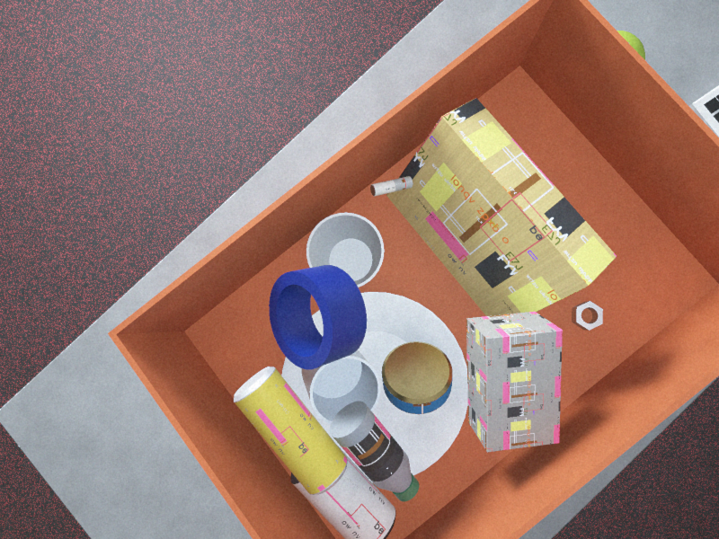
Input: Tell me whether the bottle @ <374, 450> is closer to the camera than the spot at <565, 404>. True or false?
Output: True
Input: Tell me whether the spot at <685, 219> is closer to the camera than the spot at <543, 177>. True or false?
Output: False
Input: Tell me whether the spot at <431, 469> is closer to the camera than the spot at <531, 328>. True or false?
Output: False
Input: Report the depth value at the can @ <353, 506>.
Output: Approx. 55.2 centimeters
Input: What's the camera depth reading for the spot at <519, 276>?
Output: Approx. 53.9 centimeters
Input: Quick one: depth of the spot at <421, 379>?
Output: Approx. 57.7 centimeters
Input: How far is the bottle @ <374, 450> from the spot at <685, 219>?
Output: Approx. 46.6 centimeters
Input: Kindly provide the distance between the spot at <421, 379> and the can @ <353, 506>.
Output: Approx. 16.0 centimeters
